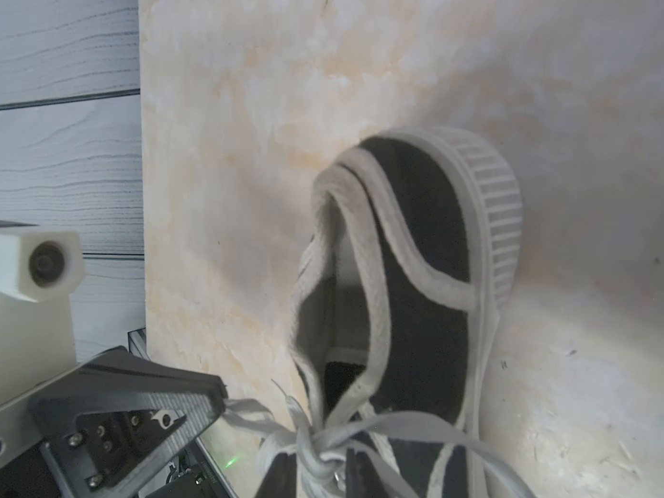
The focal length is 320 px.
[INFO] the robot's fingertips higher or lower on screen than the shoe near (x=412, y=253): lower
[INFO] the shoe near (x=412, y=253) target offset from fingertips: right: 2.5 cm; up: 5.1 cm; forward: 2.3 cm
